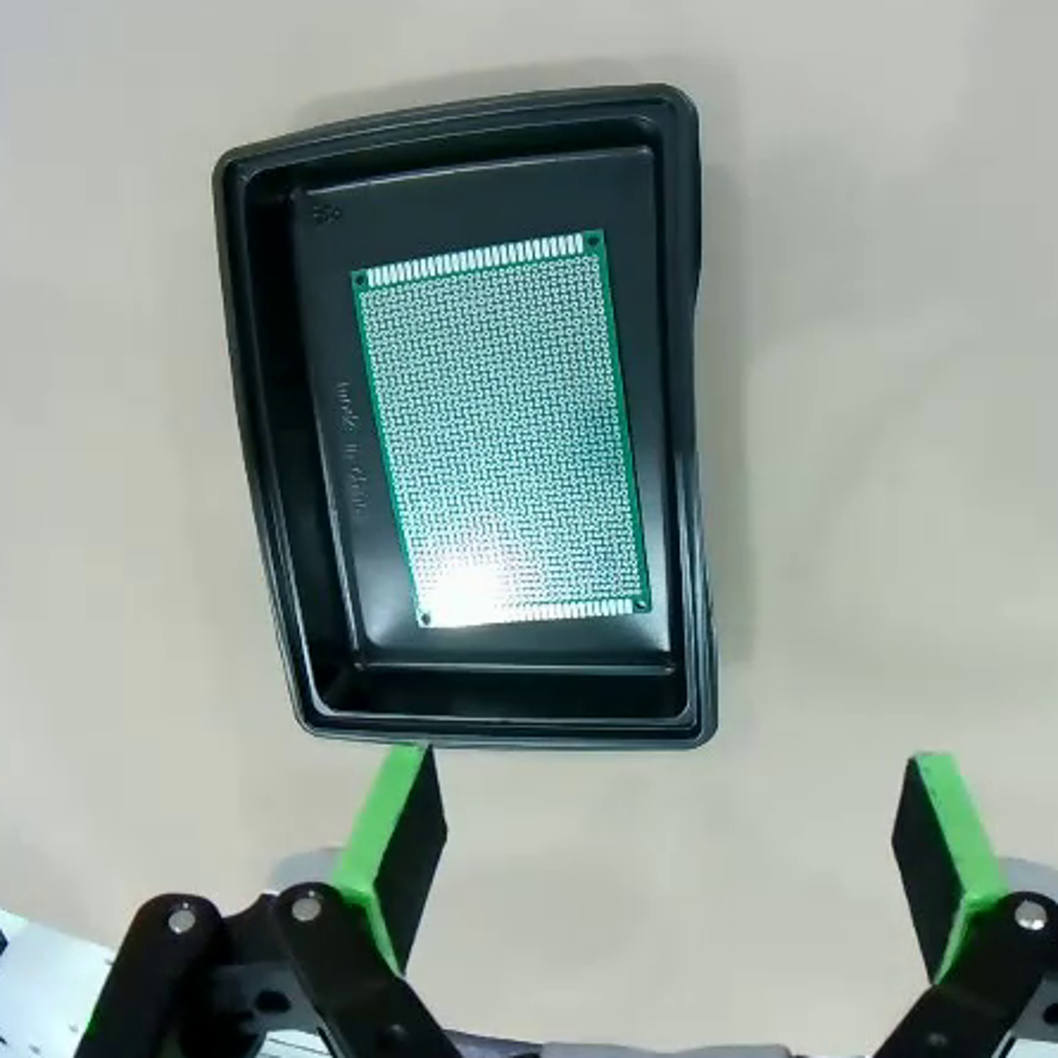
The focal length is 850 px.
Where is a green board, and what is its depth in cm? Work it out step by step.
Location: (490, 343)
Edges: (477, 250), (524, 618)
Apparent span = √((524 - 477)² + (618 - 250)²) = 371 px
Physical span ≈ 11.9 cm
Depth = focal length × physical span / apparent span = 850 × 11.9 / 371 = 27.3 cm
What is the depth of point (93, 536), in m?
0.289
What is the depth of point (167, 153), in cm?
23.7
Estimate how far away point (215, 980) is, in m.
0.082
